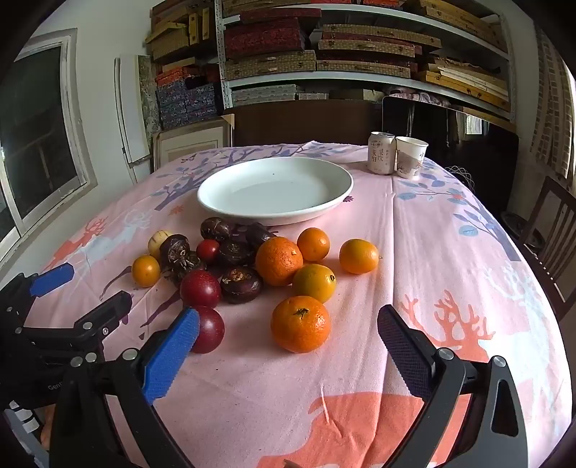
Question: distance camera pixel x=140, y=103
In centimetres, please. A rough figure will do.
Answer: Close to 106 cm.

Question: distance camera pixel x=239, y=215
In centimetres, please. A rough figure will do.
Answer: Close to 26 cm.

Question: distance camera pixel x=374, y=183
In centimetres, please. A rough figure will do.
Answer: Close to 40 cm.

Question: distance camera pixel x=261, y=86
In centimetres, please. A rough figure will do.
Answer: Close to 109 cm.

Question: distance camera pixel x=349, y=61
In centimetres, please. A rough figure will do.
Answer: Close to 85 cm.

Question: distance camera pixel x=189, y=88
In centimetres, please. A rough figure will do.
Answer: Close to 116 cm.

